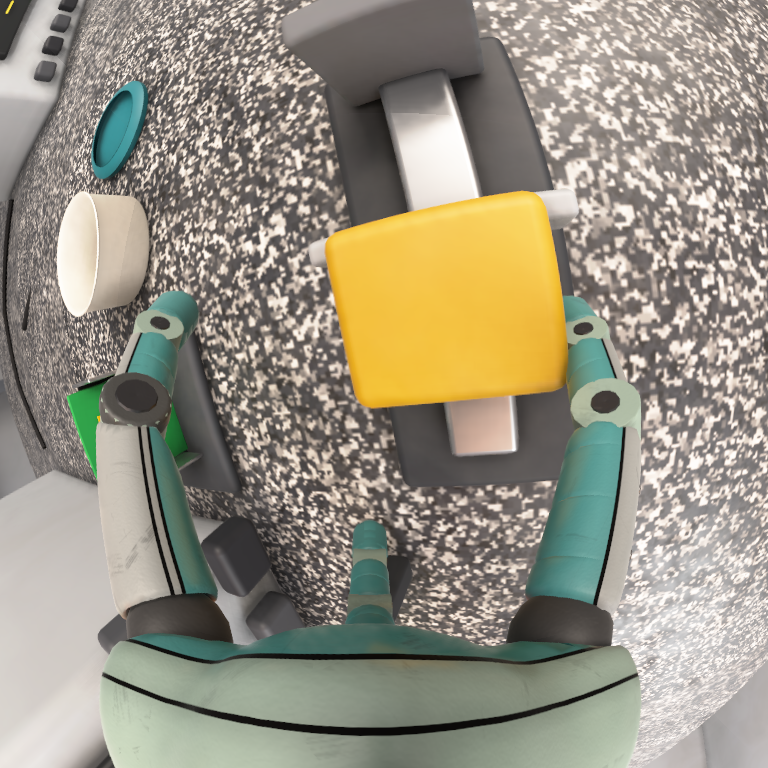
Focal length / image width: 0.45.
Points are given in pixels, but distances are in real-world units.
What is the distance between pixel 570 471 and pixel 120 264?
1.053 feet

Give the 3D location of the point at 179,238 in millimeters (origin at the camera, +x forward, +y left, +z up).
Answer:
(229, 166, 118)

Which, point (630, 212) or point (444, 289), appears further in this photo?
point (630, 212)

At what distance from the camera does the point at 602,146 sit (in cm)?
12.6

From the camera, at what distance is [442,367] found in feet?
0.327

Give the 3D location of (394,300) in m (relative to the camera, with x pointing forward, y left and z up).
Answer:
(0.099, -0.003, 0.024)

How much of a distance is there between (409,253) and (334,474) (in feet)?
0.602

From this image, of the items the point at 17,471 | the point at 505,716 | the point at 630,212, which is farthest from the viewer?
the point at 17,471

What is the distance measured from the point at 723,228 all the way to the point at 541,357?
16.9 centimetres

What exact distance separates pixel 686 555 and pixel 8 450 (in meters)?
2.456

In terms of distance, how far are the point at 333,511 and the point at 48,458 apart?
2.912 ft

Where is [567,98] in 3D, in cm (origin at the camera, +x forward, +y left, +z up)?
(12.3, -10.0, 15.5)

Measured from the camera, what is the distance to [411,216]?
0.091 metres

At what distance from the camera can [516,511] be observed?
20.2 cm

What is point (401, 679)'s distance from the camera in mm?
20

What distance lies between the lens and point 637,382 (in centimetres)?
15.6

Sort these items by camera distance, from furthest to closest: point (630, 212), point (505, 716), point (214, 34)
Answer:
point (214, 34)
point (630, 212)
point (505, 716)

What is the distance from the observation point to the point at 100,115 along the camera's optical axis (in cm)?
22.7

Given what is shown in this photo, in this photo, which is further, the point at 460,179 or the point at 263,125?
the point at 263,125

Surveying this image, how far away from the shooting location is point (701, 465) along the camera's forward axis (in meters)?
0.151

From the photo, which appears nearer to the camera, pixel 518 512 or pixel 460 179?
pixel 460 179

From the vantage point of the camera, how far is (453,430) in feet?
0.554

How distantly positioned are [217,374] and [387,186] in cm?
18.8
